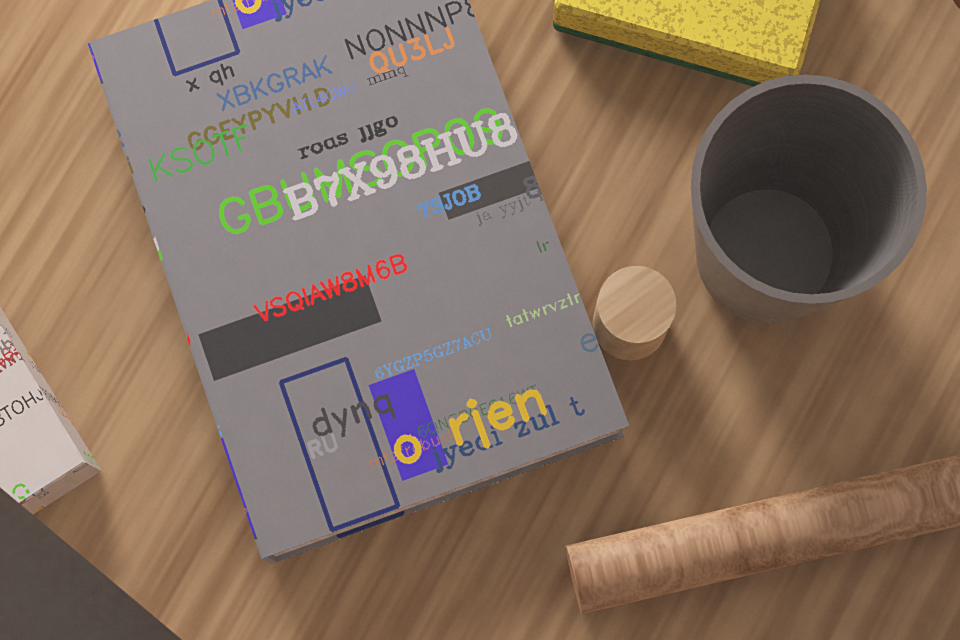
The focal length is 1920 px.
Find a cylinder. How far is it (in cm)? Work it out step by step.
Location: (633, 312)
Opposite edges: (599, 296), (667, 330)
Size in the image = sqrt((667 - 599)**2 + (330 - 296)**2) = 76 px
Actual size ~ 2.7 cm
Depth = focal length * actual size / size in the image = 1920 * 2.7 / 76 = 68.2 cm
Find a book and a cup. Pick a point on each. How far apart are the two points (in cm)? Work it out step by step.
Book: pixel (355, 256), depth ~ 69.3 cm
Cup: pixel (803, 197), depth ~ 72.1 cm
Gap in the image plane ~ 16.8 cm
Depth gap = 72.1 - 69.3 = 2.8 cm
Distance = sqrt(gap in the image plane**2 + depth gap**2) = sqrt(16.8**2 + 2.8**2) = 17.0 cm
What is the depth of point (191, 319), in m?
0.689
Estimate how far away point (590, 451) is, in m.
0.711
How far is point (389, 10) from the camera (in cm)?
71.0
